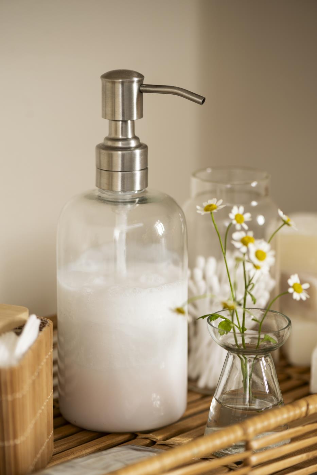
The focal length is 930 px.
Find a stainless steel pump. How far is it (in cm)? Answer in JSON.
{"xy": [121, 134], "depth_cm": 51.3}
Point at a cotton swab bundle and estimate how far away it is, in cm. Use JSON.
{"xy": [215, 295], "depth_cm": 58.7}
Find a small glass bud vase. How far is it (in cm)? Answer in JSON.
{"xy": [246, 368], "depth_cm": 50.9}
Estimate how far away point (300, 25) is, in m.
0.693
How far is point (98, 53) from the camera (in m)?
0.588
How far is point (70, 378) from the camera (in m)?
0.538
